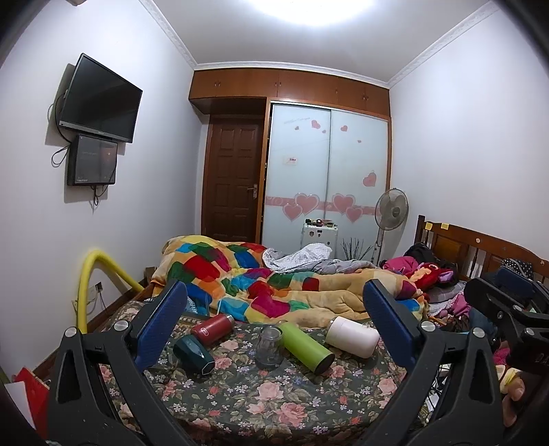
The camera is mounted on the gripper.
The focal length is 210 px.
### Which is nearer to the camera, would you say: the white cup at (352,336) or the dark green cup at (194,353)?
dark green cup

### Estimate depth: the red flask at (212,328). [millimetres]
467

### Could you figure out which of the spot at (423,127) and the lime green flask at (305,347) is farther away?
spot at (423,127)

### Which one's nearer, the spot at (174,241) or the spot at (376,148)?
spot at (174,241)

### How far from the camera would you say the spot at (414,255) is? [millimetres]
1352

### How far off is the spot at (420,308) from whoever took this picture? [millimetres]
732

